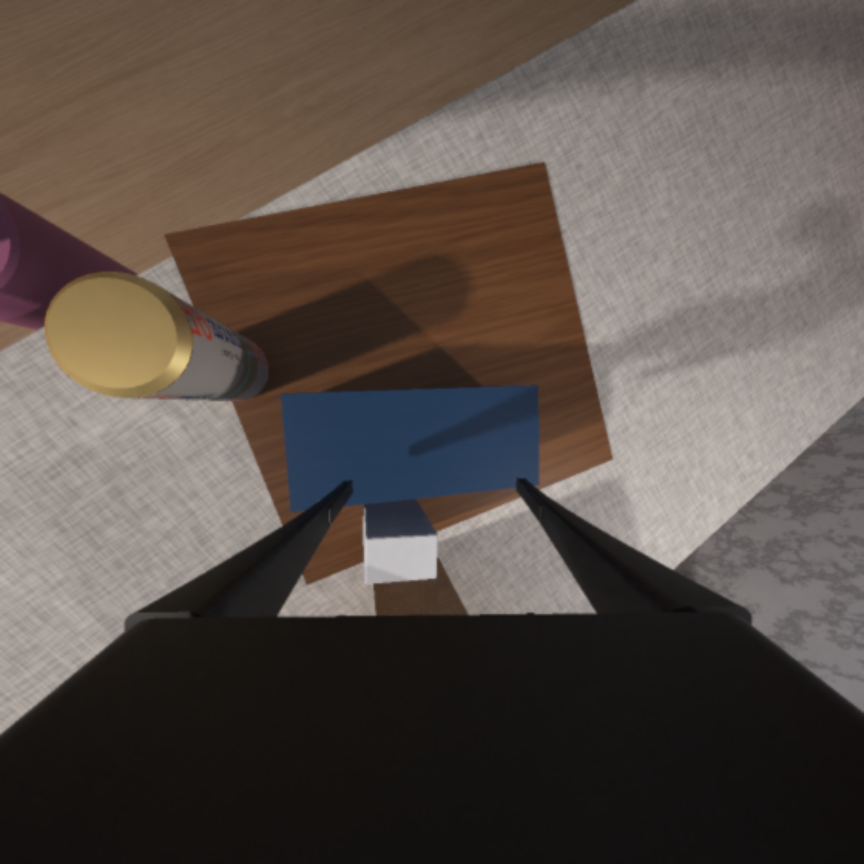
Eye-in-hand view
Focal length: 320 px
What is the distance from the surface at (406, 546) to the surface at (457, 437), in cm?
Approximately 8 cm

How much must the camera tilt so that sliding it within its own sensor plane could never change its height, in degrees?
Approximately 14 deg

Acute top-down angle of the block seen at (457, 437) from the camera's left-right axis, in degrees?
Approximately 2 deg

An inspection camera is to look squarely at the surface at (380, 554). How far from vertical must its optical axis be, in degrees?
Approximately 0 deg

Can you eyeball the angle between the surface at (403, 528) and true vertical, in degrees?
Approximately 0 deg

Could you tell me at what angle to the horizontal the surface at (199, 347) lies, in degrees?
Approximately 90 deg

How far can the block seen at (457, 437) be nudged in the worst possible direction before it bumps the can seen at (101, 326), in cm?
Approximately 3 cm

